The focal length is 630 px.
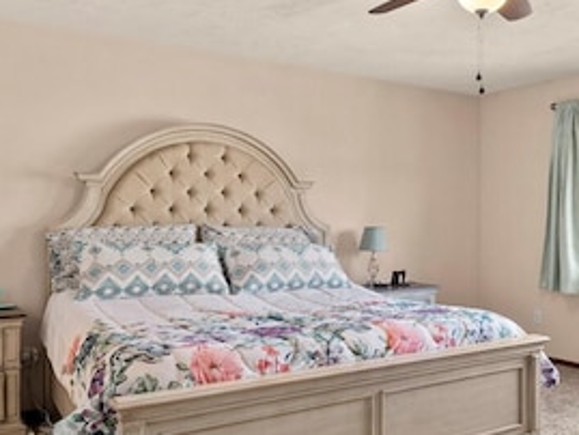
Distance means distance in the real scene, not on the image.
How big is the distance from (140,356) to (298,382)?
59 centimetres

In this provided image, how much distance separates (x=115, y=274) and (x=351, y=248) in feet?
7.03

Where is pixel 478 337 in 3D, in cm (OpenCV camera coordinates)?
(93, 58, 296)

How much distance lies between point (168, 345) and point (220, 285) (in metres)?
1.51

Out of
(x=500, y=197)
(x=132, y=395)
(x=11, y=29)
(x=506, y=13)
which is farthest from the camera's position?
(x=500, y=197)

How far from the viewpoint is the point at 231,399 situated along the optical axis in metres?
2.36

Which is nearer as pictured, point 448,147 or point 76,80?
point 76,80

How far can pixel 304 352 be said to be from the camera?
2548 millimetres

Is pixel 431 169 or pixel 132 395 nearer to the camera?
pixel 132 395

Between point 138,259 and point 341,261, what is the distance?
1.91 metres

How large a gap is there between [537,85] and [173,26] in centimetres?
314

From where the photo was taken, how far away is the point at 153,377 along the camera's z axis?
2.28 meters

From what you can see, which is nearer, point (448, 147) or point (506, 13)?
point (506, 13)

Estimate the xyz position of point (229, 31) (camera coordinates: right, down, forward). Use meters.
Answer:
(-0.37, -1.21, 4.22)

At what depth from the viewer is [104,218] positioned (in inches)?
170

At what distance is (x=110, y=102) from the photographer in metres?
4.45

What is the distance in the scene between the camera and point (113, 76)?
4456mm

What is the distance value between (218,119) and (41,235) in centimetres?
144

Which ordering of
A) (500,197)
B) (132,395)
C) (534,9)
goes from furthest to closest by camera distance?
1. (500,197)
2. (534,9)
3. (132,395)

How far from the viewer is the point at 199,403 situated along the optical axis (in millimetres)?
2295

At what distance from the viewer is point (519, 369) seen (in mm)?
3095

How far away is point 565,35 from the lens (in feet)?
13.0

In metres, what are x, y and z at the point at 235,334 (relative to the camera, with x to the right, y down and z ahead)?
(-0.21, 0.49, 2.65)
